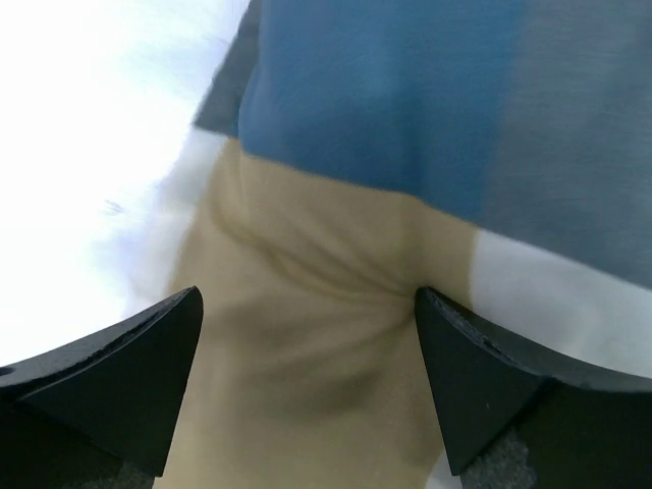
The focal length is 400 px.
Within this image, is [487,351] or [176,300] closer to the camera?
[487,351]

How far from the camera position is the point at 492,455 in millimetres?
85

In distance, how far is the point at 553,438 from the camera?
2.44 inches

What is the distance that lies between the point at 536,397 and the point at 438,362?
5.7 centimetres

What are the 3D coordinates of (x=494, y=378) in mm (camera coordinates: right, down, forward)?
(36, 27, 83)

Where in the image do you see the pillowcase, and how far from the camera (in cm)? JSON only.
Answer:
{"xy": [307, 307], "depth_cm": 15.8}

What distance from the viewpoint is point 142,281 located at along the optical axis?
23.5 cm

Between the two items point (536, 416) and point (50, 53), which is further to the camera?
point (50, 53)

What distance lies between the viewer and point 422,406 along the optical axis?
0.490 feet

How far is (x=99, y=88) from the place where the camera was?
211mm

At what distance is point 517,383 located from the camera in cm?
7.3

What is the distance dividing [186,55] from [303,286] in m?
0.153

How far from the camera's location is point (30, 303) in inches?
8.62

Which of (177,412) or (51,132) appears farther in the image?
(51,132)

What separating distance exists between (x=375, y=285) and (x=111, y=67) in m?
0.183

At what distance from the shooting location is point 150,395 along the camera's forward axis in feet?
0.348

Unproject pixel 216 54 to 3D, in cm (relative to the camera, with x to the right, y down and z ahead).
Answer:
(-6.1, -11.0, 22.5)
